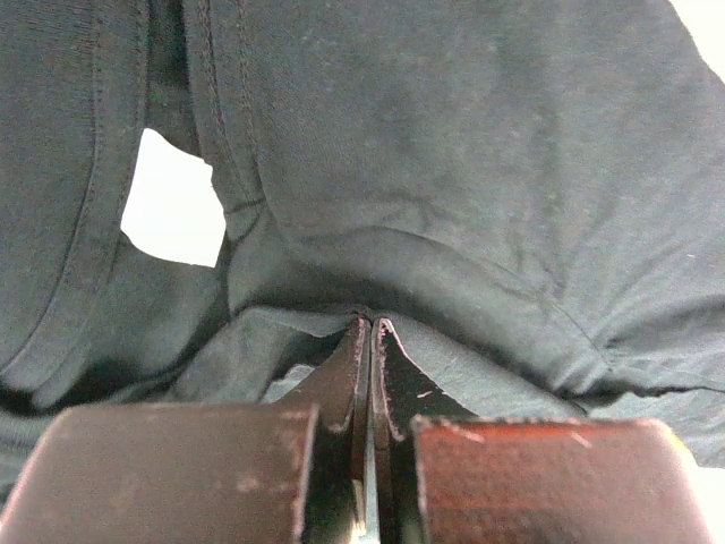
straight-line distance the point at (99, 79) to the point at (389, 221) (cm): 8.3
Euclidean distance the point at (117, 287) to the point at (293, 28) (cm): 8.5
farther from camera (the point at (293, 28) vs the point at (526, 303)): point at (526, 303)
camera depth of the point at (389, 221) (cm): 14.0
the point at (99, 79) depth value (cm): 9.4
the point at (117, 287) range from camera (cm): 12.5
